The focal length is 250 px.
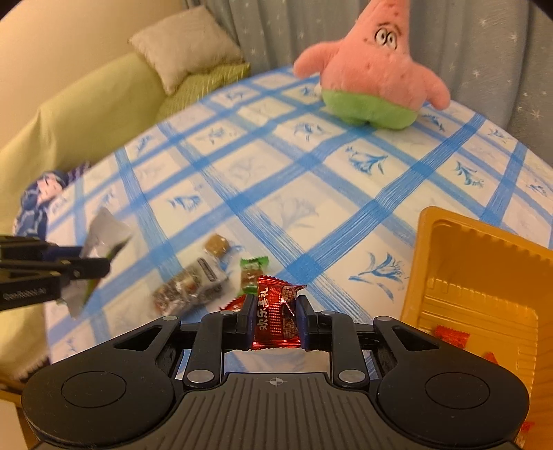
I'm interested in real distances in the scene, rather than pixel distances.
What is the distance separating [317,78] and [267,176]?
0.372 meters

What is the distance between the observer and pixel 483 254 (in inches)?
6.82

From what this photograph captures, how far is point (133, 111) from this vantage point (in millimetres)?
998

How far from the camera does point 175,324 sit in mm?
84

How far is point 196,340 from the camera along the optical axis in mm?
75

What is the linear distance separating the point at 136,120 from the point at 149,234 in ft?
3.456

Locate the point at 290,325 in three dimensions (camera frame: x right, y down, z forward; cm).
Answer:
(0.8, 4.5, 13.2)

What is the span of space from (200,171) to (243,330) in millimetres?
318

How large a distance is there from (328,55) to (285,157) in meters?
0.174

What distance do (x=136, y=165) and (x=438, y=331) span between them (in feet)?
1.638

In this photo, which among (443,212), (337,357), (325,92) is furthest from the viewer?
(325,92)

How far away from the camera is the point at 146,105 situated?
3.313 ft

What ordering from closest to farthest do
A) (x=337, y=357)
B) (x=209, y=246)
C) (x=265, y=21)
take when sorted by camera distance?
1. (x=337, y=357)
2. (x=209, y=246)
3. (x=265, y=21)

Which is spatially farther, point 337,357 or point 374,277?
point 374,277

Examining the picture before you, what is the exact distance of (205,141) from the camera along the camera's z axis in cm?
41.2

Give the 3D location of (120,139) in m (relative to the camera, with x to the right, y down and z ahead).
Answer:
(-0.754, -0.487, 1.033)

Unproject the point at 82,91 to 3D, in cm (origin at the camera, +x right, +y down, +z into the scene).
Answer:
(-90.4, -69.5, 81.2)

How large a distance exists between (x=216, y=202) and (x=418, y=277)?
0.816ft

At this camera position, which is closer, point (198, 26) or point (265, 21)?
point (265, 21)

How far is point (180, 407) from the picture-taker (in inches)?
1.77

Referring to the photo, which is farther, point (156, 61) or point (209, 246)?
point (156, 61)

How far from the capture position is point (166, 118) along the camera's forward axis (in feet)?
3.108

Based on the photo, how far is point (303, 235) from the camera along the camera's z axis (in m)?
0.273
